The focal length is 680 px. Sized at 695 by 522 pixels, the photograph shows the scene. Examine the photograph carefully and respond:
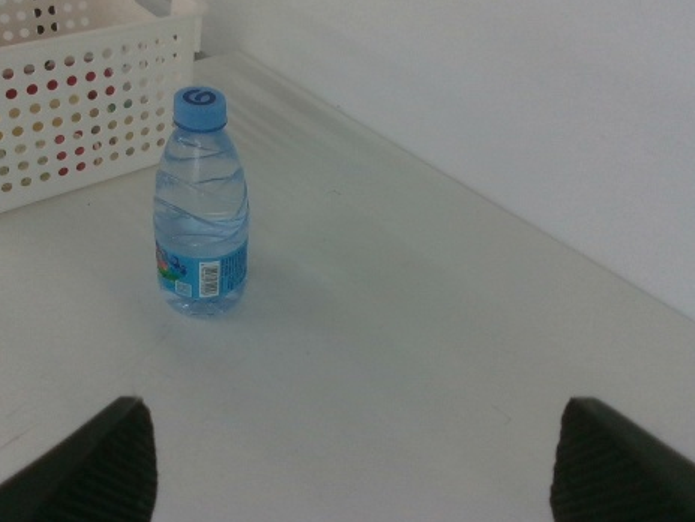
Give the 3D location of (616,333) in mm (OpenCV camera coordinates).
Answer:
(211, 57, 545)

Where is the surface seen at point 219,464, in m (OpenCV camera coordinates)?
(-0.076, 0.120, 0.398)

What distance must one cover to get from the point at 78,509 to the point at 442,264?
0.51 m

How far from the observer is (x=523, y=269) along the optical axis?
593 millimetres

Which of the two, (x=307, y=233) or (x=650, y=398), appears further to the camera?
(x=307, y=233)

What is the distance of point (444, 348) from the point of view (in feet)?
1.65

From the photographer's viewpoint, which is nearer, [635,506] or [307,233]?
[635,506]

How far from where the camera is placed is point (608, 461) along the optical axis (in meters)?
0.10

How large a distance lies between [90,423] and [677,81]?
0.52 metres

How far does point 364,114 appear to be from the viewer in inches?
29.40

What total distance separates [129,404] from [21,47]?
436 millimetres

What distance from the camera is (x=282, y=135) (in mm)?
714

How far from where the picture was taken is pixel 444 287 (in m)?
0.56

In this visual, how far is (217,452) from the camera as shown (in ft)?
1.33

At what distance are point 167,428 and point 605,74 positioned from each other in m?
0.42

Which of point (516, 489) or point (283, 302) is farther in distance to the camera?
point (283, 302)

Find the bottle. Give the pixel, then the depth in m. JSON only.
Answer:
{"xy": [201, 201], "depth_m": 0.424}

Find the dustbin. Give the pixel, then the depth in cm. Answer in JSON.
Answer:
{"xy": [23, 95], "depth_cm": 48.8}

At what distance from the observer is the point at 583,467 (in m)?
0.11
